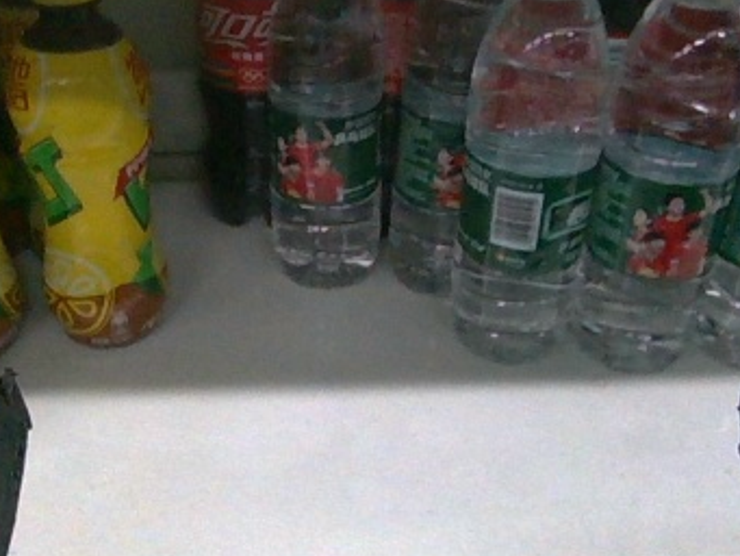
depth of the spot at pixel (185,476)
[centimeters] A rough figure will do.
40 centimeters.
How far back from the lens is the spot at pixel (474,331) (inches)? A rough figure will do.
18 inches.
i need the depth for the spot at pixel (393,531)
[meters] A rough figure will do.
0.38 meters.
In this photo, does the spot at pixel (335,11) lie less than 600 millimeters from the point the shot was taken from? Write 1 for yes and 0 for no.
1
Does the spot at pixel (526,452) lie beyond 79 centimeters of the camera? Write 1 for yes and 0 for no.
0
